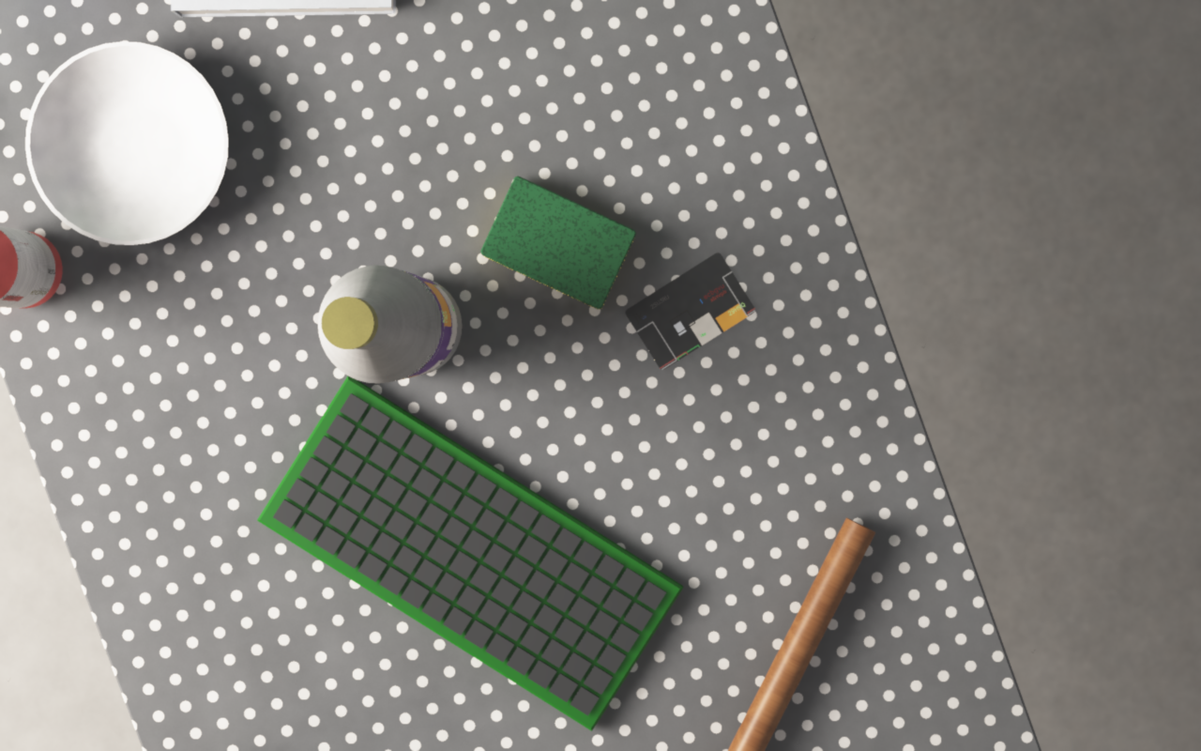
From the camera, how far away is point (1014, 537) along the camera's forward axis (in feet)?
6.080

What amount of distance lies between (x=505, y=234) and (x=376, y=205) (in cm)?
10.6

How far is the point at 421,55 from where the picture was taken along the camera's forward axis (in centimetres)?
117.1

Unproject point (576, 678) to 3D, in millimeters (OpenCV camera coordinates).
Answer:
(-18, 229, 1166)

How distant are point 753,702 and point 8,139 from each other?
710mm

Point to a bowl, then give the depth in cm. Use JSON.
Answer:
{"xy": [127, 143], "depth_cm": 116.8}

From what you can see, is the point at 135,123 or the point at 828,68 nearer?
the point at 135,123

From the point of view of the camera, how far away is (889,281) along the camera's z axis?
6.053 ft

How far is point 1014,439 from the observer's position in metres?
1.850

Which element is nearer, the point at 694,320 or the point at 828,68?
the point at 694,320

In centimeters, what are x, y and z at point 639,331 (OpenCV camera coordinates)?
(3.0, -3.3, 117.5)

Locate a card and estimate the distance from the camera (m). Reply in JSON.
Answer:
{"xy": [690, 311], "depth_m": 1.175}

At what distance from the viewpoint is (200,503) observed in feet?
3.870

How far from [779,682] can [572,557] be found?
0.182 meters

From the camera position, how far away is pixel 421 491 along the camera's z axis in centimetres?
116.2

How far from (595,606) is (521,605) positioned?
0.056 metres

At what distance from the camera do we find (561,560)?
3.817 ft

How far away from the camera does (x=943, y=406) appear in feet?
6.066

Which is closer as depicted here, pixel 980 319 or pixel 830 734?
pixel 830 734
